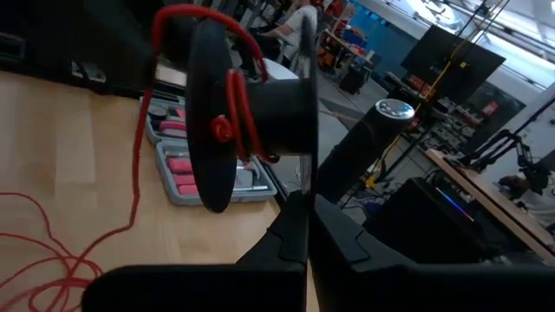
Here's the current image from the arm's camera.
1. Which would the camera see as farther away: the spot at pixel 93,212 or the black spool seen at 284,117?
the spot at pixel 93,212
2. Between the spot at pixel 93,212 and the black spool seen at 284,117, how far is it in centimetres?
about 33.7 cm
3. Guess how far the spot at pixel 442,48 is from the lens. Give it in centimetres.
about 226.0 cm
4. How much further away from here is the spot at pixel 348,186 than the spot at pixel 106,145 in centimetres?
about 62.3 cm
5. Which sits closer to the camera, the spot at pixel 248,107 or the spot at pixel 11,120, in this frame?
the spot at pixel 248,107
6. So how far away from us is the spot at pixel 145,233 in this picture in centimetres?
about 35.3 cm
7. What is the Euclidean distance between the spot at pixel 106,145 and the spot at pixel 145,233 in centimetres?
about 16.6 cm
